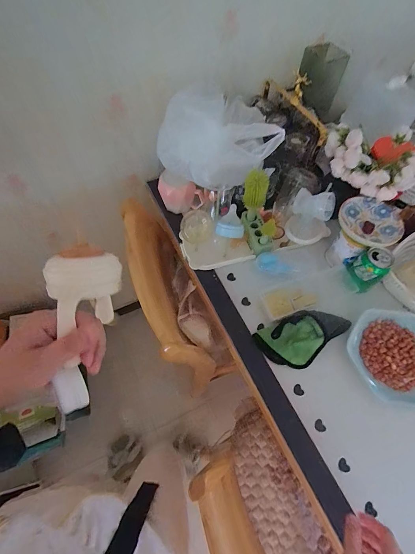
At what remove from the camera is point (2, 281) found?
87.2 centimetres

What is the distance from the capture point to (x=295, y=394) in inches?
22.57

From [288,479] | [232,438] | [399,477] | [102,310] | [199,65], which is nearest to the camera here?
[102,310]

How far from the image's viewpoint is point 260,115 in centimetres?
67.0

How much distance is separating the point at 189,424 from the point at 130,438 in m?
0.234

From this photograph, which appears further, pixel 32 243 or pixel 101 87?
pixel 32 243

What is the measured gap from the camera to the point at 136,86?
586mm

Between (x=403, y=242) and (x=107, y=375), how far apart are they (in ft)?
4.042

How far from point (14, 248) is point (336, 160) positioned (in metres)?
0.837

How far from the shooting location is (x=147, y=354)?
1366mm

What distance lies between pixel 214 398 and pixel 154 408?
0.261 m

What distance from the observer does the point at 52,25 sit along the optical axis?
330 mm

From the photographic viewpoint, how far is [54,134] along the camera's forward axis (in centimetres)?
68.8

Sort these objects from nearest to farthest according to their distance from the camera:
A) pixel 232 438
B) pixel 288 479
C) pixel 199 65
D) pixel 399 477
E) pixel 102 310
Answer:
pixel 102 310 → pixel 399 477 → pixel 199 65 → pixel 288 479 → pixel 232 438

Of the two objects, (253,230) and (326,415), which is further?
(253,230)

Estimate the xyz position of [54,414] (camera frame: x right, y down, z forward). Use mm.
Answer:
(-438, 392, 838)

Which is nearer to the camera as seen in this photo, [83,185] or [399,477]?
[399,477]

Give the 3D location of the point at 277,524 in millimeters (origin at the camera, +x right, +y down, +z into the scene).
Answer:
(173, 612, 727)

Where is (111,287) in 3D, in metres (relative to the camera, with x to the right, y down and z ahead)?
(-0.093, 0.010, 0.284)

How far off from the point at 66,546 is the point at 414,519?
1.835 feet

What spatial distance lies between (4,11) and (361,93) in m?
0.987

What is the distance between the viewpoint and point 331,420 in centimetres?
55.5

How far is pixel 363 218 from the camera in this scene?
2.122 feet
